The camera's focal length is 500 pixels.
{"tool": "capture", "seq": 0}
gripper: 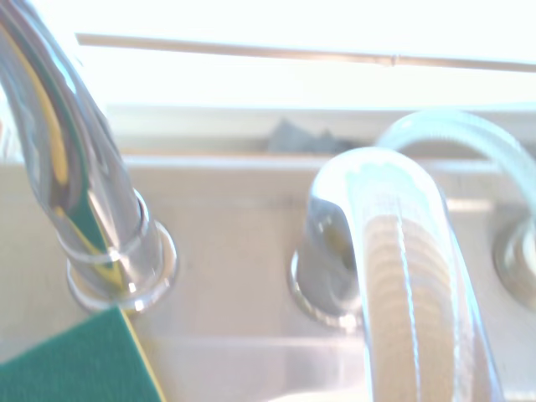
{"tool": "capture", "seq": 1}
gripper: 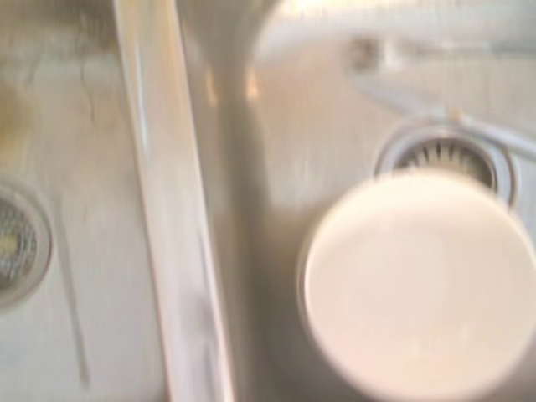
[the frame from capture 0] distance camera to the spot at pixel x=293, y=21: 18.0 in
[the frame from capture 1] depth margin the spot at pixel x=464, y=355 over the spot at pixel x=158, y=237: 3.7 in
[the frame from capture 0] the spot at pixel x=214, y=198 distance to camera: 14.9 in
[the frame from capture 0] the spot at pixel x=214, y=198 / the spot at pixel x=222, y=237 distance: 1.3 in
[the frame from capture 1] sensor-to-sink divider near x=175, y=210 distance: 8.8 in
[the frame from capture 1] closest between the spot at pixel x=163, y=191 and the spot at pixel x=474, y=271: The spot at pixel x=163, y=191
